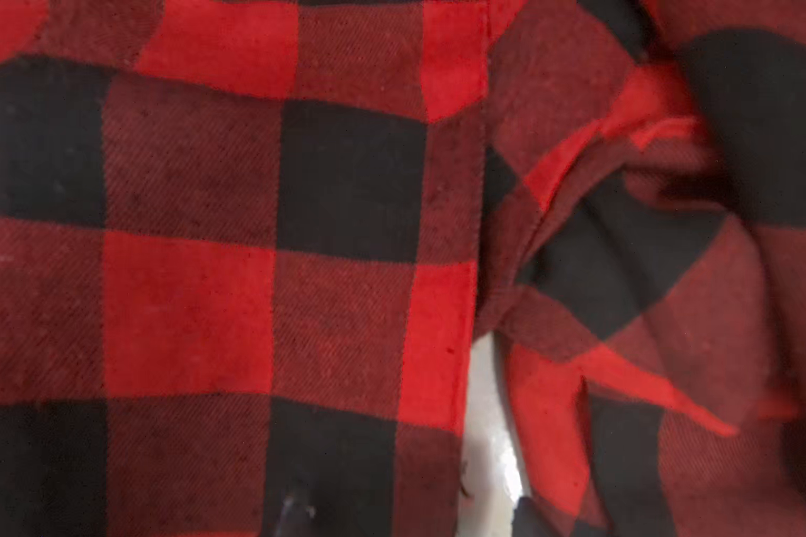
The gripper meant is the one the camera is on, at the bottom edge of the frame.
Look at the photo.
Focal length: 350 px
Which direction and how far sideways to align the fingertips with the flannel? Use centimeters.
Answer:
Lining my fingers up with the flannel takes a sideways move of 5.0 cm to the left.
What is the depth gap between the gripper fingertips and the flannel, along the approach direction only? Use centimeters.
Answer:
Measured along the approach axis, the fingertips are short of the flannel by 3.1 cm.
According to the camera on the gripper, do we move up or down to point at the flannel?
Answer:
For pointing at the flannel, the required shift in the wrist image is up.
